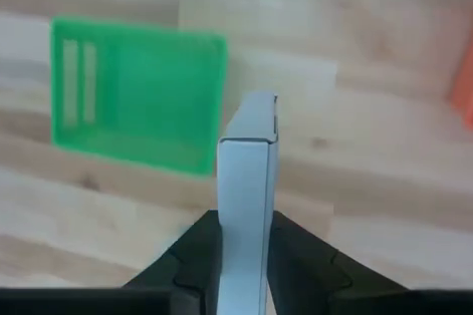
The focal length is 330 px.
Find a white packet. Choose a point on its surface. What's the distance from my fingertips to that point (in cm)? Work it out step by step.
Where the fingertips would meet: at (242, 222), depth ≈ 10.9 cm
White packet: at (246, 194), depth ≈ 9.0 cm
Forward = object depth - fingertip depth = 9.0 - 10.9 = -1.9 cm
Right of the fingertips ≈ -0.1 cm
Down from the fingertips ≈ -1.1 cm
Total distance = √(forward² + right² + down²) = √((-1.9)² + (-0.1)² + (-1.1)²) = 2.2 cm
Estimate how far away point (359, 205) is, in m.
0.310
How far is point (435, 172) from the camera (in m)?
0.288
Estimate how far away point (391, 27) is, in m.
0.267
